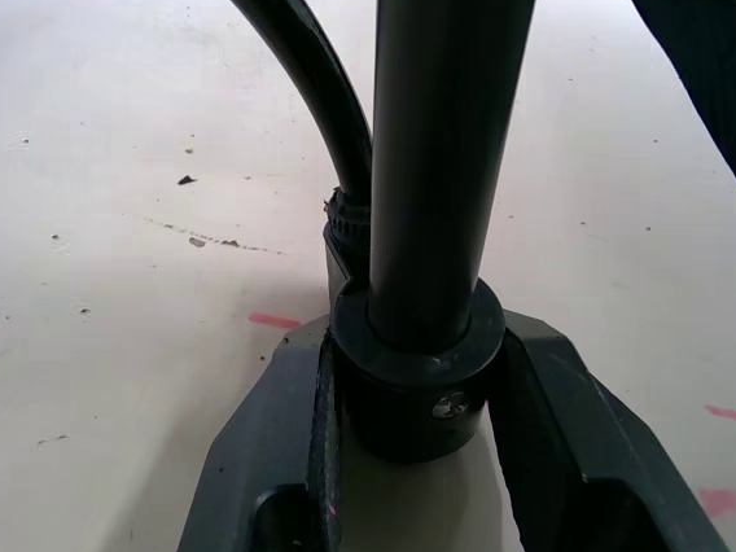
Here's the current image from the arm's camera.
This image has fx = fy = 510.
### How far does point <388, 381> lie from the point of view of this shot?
approximately 7.2 centimeters

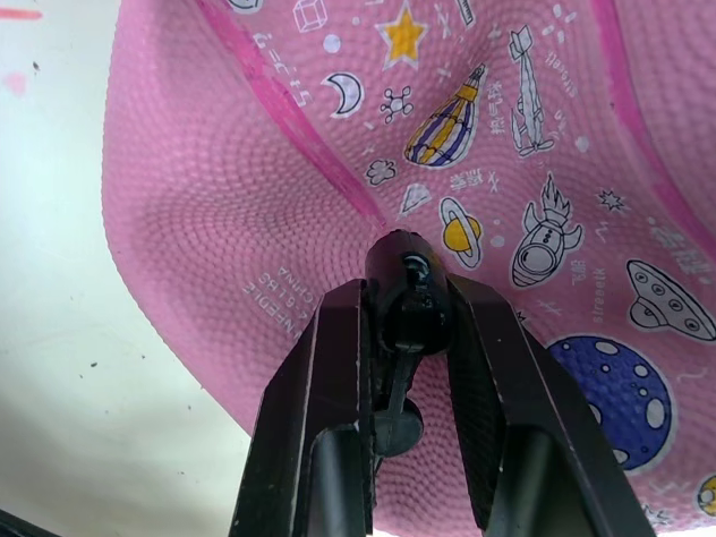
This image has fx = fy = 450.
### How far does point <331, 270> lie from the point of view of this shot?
approximately 10.9 centimeters

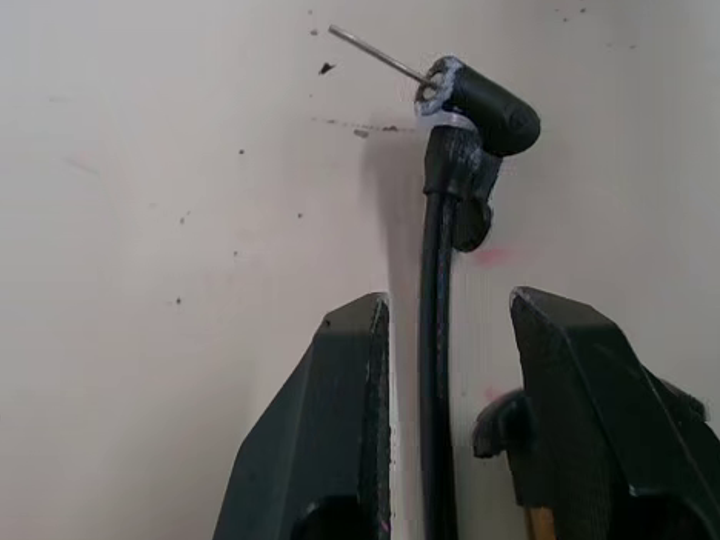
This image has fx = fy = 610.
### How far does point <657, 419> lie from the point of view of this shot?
approximately 6.4 centimeters

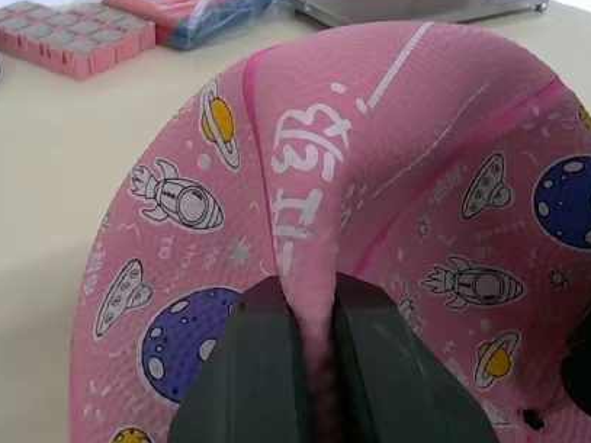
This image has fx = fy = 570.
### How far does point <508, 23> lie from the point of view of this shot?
approximately 68.0 centimeters

